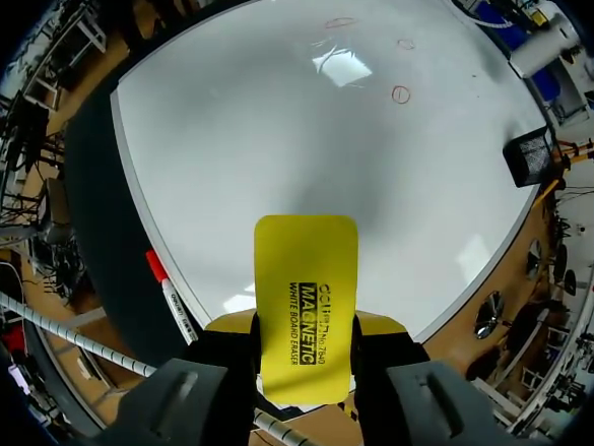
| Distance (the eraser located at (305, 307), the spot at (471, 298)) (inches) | 10.6 |
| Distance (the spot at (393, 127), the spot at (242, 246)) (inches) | 8.3 |
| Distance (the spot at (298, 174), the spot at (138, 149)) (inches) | 8.3 |
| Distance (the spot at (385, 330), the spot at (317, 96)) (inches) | 9.1 |
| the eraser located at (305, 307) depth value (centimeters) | 9.7 |
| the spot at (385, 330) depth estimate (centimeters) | 8.2 |
